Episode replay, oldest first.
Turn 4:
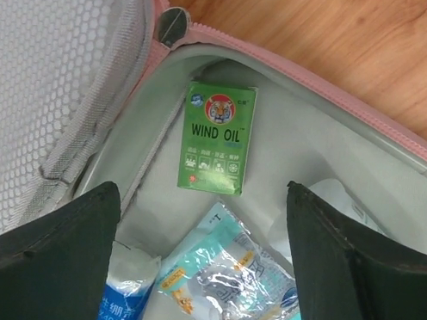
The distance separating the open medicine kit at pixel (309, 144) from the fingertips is 0.079 metres.
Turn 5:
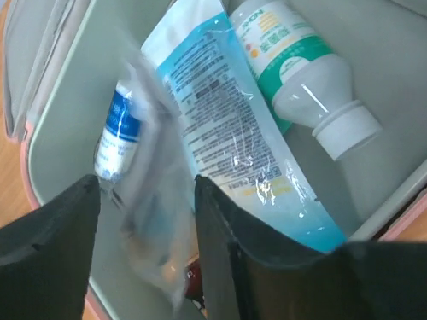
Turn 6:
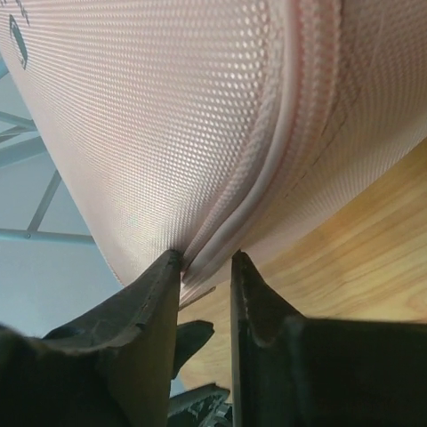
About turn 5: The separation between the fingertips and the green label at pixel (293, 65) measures 0.103 metres.
